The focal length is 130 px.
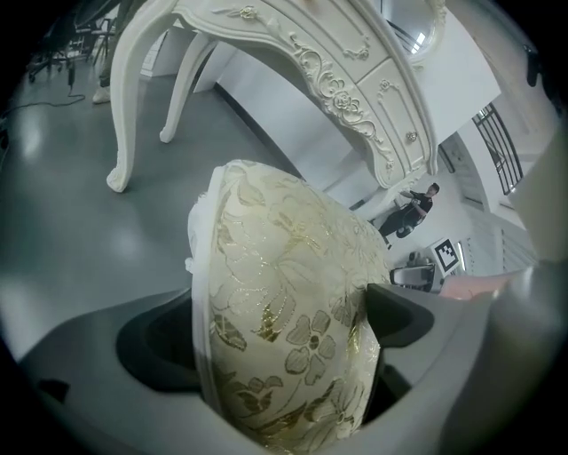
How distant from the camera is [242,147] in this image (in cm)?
89.3

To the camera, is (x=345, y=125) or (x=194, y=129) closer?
(x=345, y=125)

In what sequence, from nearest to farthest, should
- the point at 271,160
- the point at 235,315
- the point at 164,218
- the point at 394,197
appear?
1. the point at 235,315
2. the point at 164,218
3. the point at 394,197
4. the point at 271,160

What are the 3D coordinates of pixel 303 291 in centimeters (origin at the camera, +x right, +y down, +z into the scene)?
(1.2, 4.4, 8.2)

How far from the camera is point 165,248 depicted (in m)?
0.333

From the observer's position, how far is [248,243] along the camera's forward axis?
0.278 feet

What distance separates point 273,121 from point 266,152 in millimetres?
302

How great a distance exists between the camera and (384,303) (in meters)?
0.069

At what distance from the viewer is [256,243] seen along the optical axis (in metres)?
0.087

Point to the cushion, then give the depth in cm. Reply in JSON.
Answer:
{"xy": [285, 311], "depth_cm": 7.1}

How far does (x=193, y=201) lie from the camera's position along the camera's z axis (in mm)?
469

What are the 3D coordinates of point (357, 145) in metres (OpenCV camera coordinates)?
(0.358, -0.397, 0.569)

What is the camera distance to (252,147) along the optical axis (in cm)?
99.0

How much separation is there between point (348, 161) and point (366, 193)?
1.084 feet

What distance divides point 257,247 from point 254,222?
0.062 ft

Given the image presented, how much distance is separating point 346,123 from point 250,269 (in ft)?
1.177

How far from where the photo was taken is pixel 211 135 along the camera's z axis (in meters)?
0.728

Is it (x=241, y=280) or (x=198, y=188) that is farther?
(x=198, y=188)
